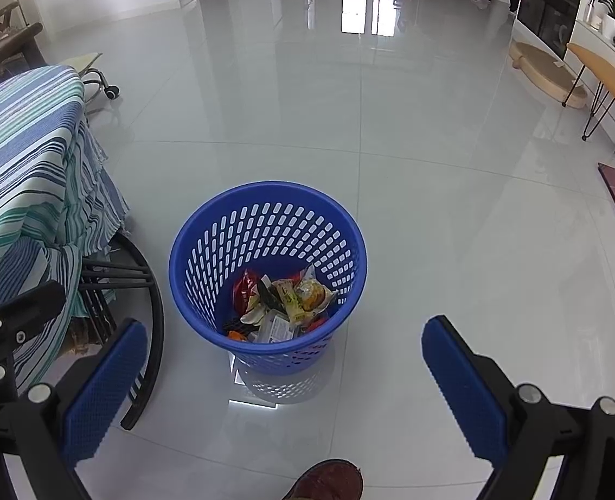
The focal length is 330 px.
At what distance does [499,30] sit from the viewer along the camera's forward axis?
5.763 feet

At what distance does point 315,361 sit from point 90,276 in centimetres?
41.4

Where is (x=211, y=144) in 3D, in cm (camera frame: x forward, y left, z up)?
(94.8, 28.9, 31.8)

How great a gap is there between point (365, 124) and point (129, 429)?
3.409 ft

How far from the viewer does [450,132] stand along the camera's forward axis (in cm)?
99.5

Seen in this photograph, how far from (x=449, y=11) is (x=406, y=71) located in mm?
1428

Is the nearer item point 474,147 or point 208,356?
point 208,356

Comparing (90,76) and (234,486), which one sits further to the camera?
(90,76)

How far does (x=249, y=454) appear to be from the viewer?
508mm

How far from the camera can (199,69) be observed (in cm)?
125.3

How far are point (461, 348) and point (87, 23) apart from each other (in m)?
3.278

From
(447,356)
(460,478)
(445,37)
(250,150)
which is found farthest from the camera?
(445,37)

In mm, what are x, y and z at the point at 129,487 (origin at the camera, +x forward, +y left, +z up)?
(447, 324, -460)

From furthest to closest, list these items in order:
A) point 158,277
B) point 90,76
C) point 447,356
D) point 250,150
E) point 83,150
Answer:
point 90,76 → point 250,150 → point 158,277 → point 83,150 → point 447,356

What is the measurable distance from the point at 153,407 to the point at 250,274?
329 millimetres

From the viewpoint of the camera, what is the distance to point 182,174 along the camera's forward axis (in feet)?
2.873

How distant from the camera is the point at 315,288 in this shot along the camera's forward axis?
0.573m

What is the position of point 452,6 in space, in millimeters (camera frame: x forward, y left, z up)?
(1998, -1229, 1938)

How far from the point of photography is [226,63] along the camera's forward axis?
49.95 inches

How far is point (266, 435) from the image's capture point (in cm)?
53.0

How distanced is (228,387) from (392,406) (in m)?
0.307

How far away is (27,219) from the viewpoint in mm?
238

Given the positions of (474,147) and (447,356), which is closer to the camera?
(447,356)
